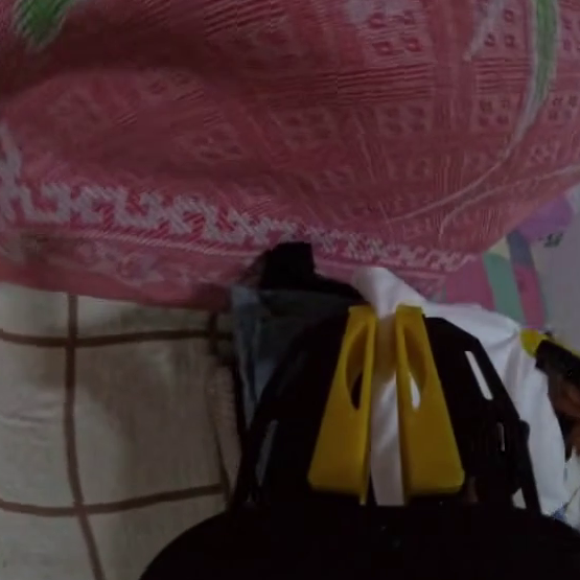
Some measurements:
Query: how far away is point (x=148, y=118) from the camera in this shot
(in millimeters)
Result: 126
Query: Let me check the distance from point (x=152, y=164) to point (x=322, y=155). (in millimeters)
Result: 99
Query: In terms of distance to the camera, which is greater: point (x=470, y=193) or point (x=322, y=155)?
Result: point (x=470, y=193)
